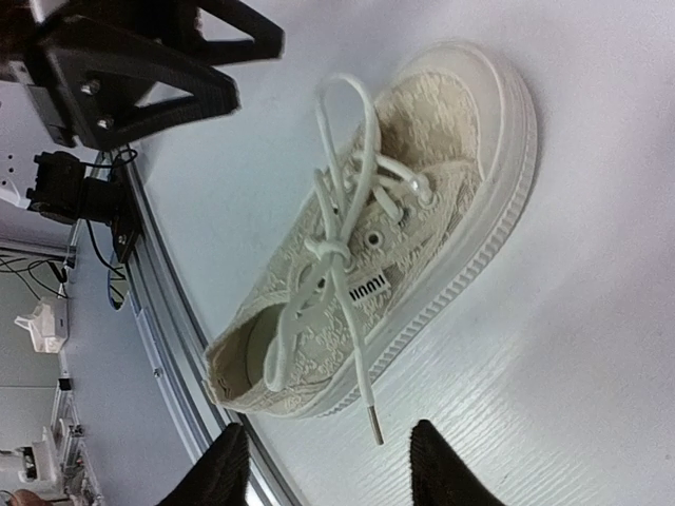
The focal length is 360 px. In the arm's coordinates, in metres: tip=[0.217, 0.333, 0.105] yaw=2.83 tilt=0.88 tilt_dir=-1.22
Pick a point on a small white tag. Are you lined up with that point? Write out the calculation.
Small white tag: pixel (362, 292)
Going straight down, the gripper lands at: (458, 377)
Offset right in the picture ≈ -0.026 m
Offset up in the picture ≈ 0.046 m
Picture right, in the arm's axes = (cos(yaw), sin(yaw)) = (cos(2.83), sin(2.83)) = (-0.952, 0.307)
Picture up, in the arm's axes = (-sin(yaw), cos(yaw)) = (-0.307, -0.952)
Move = offset right × picture right + offset up × picture up = -0.026 × (-0.952, 0.307) + 0.046 × (-0.307, -0.952) = (0.011, -0.052) m
New position = tip + move = (0.217, 0.333) + (0.011, -0.052) = (0.228, 0.281) m
Distance to move = √(0.011² + (-0.052)²) = 0.053 m
Lined up (within 0.02 m)? 0.053 ≥ 0.02, so no
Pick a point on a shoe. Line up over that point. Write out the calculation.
Shoe: pixel (413, 208)
Going straight down, the gripper lands at: (458, 377)
Offset right in the picture ≈ -0.003 m
Offset up in the picture ≈ 0.083 m
Picture right, in the arm's axes = (cos(yaw), sin(yaw)) = (cos(2.83), sin(2.83)) = (-0.952, 0.307)
Picture up, in the arm's axes = (-sin(yaw), cos(yaw)) = (-0.307, -0.952)
Move = offset right × picture right + offset up × picture up = -0.003 × (-0.952, 0.307) + 0.083 × (-0.307, -0.952) = (-0.023, -0.080) m
New position = tip + move = (0.217, 0.333) + (-0.023, -0.080) = (0.194, 0.253) m
Distance to move = √((-0.023)² + (-0.080)²) = 0.083 m
Already lined up (within 0.02 m)? 0.083 ≥ 0.02, so no
